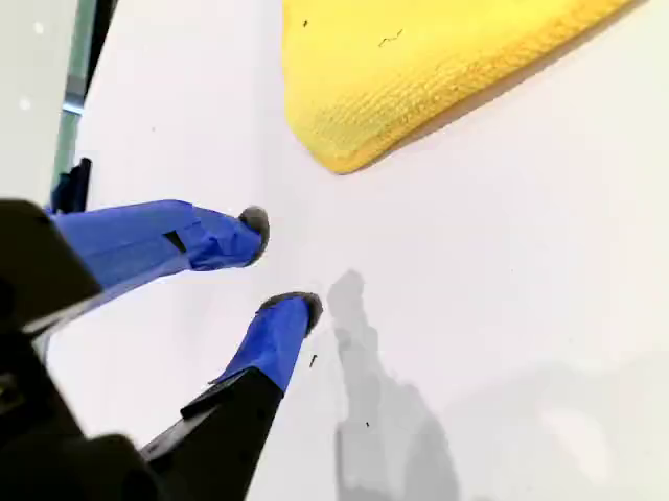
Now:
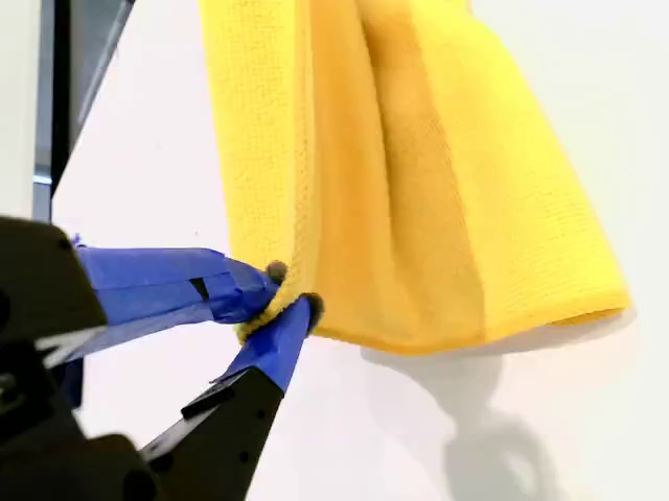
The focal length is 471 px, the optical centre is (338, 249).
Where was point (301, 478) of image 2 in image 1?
[177, 367]
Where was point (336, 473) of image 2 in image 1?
[200, 357]
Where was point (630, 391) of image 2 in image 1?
[413, 237]
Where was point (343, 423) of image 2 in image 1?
[211, 308]
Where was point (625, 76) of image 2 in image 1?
out of view
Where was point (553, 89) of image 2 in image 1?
out of view
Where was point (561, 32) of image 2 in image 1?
out of view
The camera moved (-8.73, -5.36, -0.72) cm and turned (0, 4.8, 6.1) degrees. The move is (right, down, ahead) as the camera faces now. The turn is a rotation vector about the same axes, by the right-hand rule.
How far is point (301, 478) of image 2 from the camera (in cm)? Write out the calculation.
Same point in image 1: (177, 367)
Lens distortion: small
Without the rotation = (177, 367) rotated by (0, -4.8, -6.1) degrees = (146, 390)
Parallax in x = 146 - 301 = -155 px
Pixels from centre = 146 - 338 = -192 px
Depth = (focal length * move right - pixels from centre * move ahead) / parallax = (471 * (-8.73) - (-192) * (-0.72)) / (-155) = (-4111.83 - 138.24) / (-155) = -4250.07 / (-155) = 27.4 cm
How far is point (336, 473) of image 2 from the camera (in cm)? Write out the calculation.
Same point in image 1: (200, 357)
Lens distortion: small
Without the rotation = (200, 357) rotated by (0, -4.8, -6.1) degrees = (169, 377)
Parallax in x = 169 - 336 = -167 px
Pixels from centre = 169 - 338 = -169 px
Depth = (focal length * move right - pixels from centre * move ahead) / parallax = (471 * (-8.73) - (-169) * (-0.72)) / (-167) = (-4111.83 - 121.68) / (-167) = -4233.51 / (-167) = 25.4 cm
